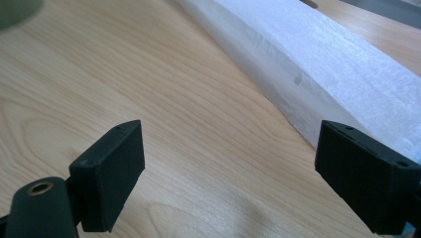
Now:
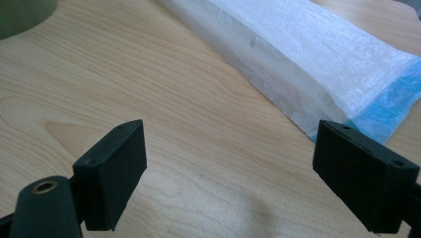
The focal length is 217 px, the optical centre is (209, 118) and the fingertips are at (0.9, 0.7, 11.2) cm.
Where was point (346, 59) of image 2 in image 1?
[389, 101]
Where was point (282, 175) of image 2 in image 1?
out of view
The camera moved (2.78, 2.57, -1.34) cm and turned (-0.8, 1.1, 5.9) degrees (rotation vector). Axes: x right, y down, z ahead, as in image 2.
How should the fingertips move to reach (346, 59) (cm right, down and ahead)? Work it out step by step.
In image 1: (389, 101)
Lens distortion: small
Without the rotation = (389, 101) rotated by (0.8, -1.1, -5.9) degrees = (380, 80)
Shift in x = 380 - 346 = 34 px
Pixels from centre = 380 - 209 = 171 px
Depth = (focal length * move right - pixels from centre * move ahead) / shift = (217 * 2.78 - 171 * (-1.34)) / 34 = (603.26 - (-229.14)) / 34 = 832.4 / 34 = 24.5 cm
Right of the camera = (x - centre x) * depth / focal length = (346 - 209) * 24.5 / 217 = 15.5 cm
Down from the camera = (y - centre y) * depth / focal length = (59 - 118) * 24.5 / 217 = -6.7 cm
Offset = (right, down, depth) - fingertips = (15.5, -6.7, 24.5) - (0.9, 0.7, 11.2) = (14.6, -7.4, 13.3) cm
Is that point where the fingertips would close? no
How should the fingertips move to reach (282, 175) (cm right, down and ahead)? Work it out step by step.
In image 1: out of view, so can't triangulate
Depth ~ 14.0 cm
Right of the camera = (x - centre x) * depth / focal length = (282 - 209) * 14.0 / 217 = 4.7 cm
Down from the camera = (y - centre y) * depth / focal length = (175 - 118) * 14.0 / 217 = 3.7 cm
Offset = (right, down, depth) - fingertips = (4.7, 3.7, 14.0) - (0.9, 0.7, 11.2) = (3.8, 3.0, 2.8) cm
Is that point where the fingertips would close? no
